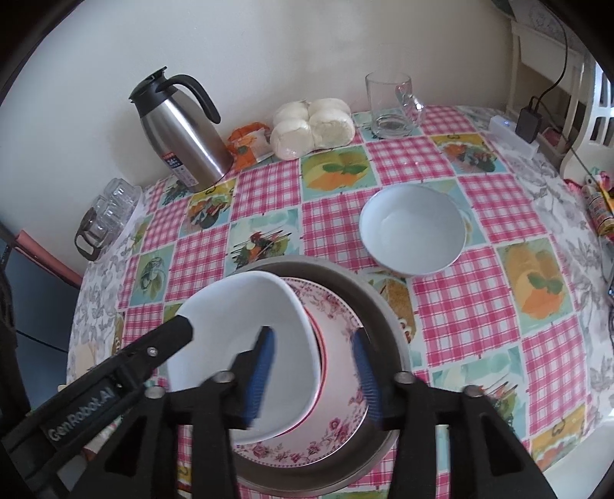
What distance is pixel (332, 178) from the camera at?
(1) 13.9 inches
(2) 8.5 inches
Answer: 1
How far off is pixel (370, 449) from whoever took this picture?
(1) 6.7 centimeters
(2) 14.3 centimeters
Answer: 2
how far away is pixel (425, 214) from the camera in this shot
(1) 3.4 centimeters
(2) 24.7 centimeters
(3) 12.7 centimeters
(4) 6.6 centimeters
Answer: 2
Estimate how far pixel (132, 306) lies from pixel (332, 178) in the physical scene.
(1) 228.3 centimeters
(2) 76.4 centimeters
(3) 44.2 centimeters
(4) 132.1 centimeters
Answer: 3
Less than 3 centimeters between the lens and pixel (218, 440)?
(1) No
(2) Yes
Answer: 1
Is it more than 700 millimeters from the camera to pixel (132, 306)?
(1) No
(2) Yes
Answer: 1
